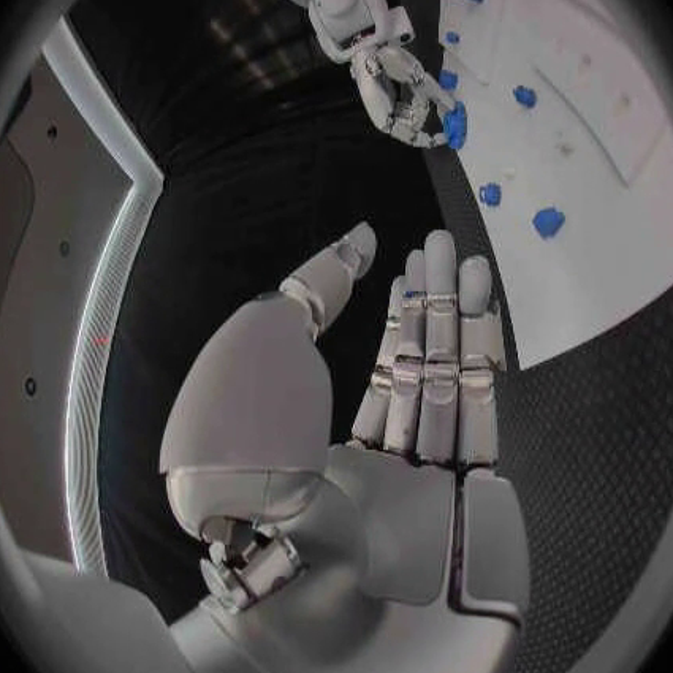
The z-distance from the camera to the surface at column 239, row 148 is forty-nine inches.
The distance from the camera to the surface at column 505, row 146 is six inches.
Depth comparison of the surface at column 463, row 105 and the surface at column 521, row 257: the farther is the surface at column 463, row 105.
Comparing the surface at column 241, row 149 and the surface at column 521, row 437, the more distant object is the surface at column 241, row 149.
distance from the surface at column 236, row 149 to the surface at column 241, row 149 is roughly two inches
